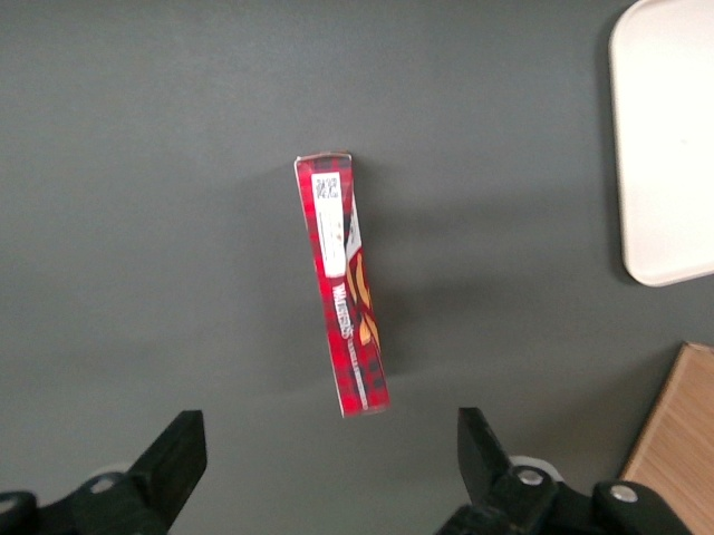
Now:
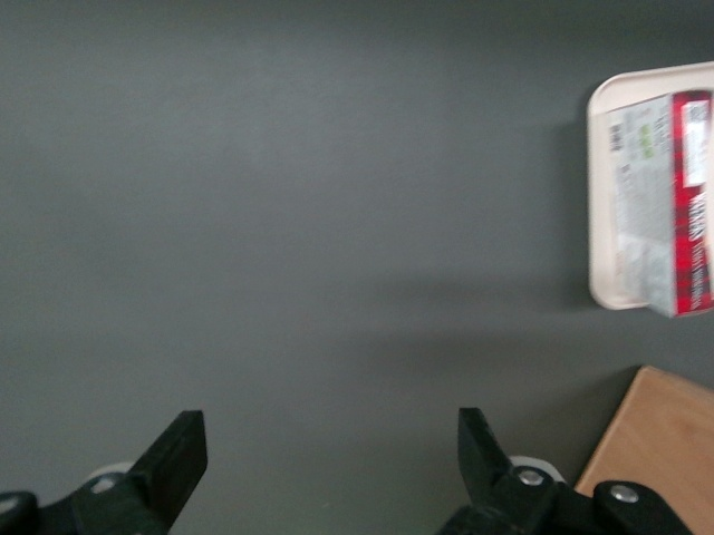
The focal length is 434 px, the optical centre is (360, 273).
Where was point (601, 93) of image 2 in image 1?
[625, 23]
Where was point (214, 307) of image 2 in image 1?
[181, 348]
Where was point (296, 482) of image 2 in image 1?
[309, 521]
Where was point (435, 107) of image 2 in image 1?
[417, 69]
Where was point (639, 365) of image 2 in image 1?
[681, 343]
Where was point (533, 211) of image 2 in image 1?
[550, 184]
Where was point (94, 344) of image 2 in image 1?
[43, 411]
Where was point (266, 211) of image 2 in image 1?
[223, 227]
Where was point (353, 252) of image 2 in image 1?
hidden
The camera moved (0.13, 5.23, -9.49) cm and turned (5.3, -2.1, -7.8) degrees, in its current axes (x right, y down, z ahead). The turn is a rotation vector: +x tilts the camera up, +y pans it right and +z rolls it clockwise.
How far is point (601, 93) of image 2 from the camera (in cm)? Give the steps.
Match in image 1: (625, 23)
Lens distortion: small
Without the rotation = (625, 23) rotated by (-5.3, 2.1, 7.8) degrees = (664, 106)
Parallax in x = 664 - 601 = 63 px
Pixels from centre = 664 - 360 = 304 px
Depth = (focal length * move right - pixels from centre * move ahead) / parallax = (434 * 0.13 - 304 * (-9.49)) / 63 = (56.42 - (-2884.96)) / 63 = 2941.38 / 63 = 46.7 cm
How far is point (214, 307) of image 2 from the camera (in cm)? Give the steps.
Match in image 1: (181, 348)
Lens distortion: small
Without the rotation = (181, 348) rotated by (-5.3, 2.1, 7.8) degrees = (185, 364)
Parallax in y = 364 - 307 = 57 px
Pixels from centre = 364 - 273 = 91 px
Depth = (focal length * move down - pixels from centre * move ahead) / parallax = (434 * 5.23 - 91 * (-9.49)) / 57 = (2269.82 - (-863.59)) / 57 = 3133.41 / 57 = 55.0 cm
